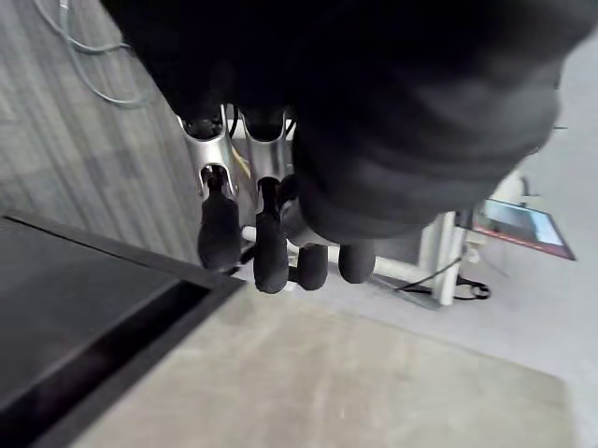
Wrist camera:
Prompt: Find out if the surface at (167,34) is farther than 10 centimeters from the camera
Response: no

Prompt: Where along the depth axis is the surface at (109,400), counting from the camera, in cm? Number only.
Response: 9.5

Prompt: Give the depth of the surface at (503,262) relative to the camera. (Unit: cm) Number only.
Response: 87.5

Prompt: Say the depth of the surface at (371,201). (Unit: cm) Number only.
Response: 7.1

